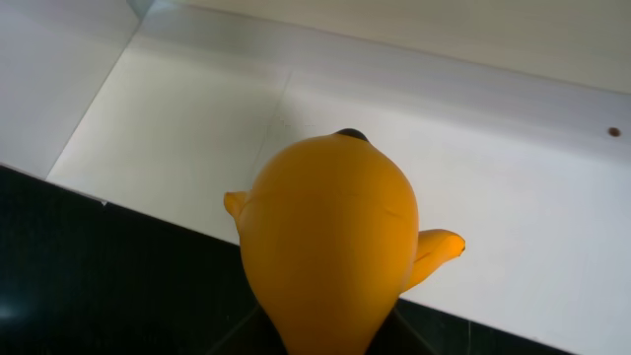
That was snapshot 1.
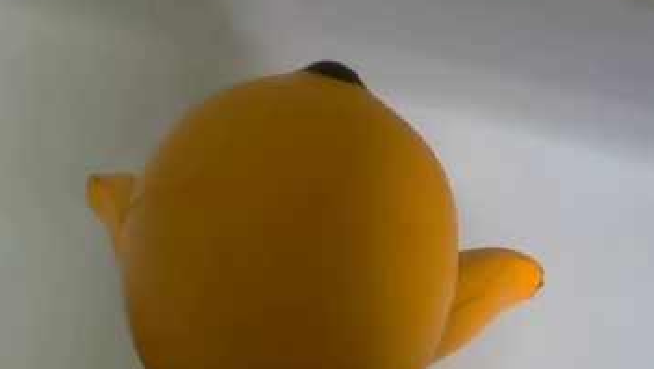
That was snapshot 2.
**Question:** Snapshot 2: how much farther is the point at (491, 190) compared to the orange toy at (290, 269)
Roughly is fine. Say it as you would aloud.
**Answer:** thirteen centimetres

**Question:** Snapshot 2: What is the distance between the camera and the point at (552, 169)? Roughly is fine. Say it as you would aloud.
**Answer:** twenty centimetres

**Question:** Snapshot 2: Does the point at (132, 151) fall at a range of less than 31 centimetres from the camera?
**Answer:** yes

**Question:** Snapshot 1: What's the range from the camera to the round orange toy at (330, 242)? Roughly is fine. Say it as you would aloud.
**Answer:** seven centimetres

